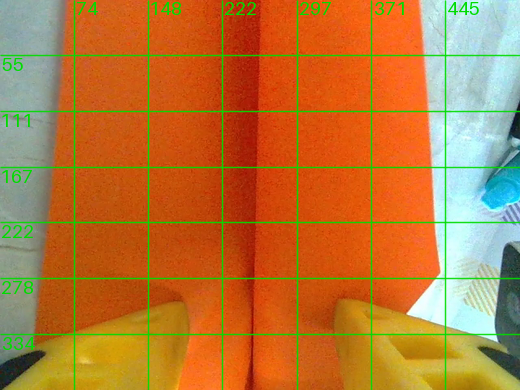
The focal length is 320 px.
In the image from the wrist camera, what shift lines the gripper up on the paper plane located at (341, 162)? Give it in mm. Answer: right: 23 and up: 41
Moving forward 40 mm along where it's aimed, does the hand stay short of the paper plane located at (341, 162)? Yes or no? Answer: No.
